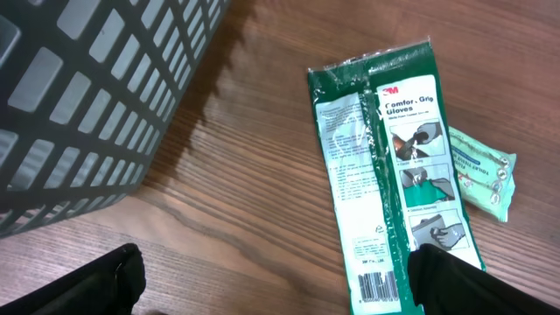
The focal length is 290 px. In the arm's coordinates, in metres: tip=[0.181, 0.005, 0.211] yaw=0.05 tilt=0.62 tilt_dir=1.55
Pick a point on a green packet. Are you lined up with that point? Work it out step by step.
Green packet: pixel (376, 92)
Where the gripper would land if lowered vertically: (269, 220)
Error right in the picture ~ 0.115 m
Error up in the picture ~ 0.141 m
Picture right, in the arm's axes = (cos(yaw), sin(yaw)) = (cos(0.05), sin(0.05)) = (0.999, 0.050)
Picture up, in the arm's axes = (-sin(yaw), cos(yaw)) = (-0.050, 0.999)
Move = error right * picture right + error up * picture up = 0.115 * (0.999, 0.050) + 0.141 * (-0.050, 0.999) = (0.108, 0.147) m
New position = tip + move = (0.181, 0.005) + (0.108, 0.147) = (0.289, 0.152) m
Distance to move = sqrt(0.108**2 + 0.147**2) = 0.182 m
Lined up (within 0.02 m)? 0.182 >= 0.02, so no
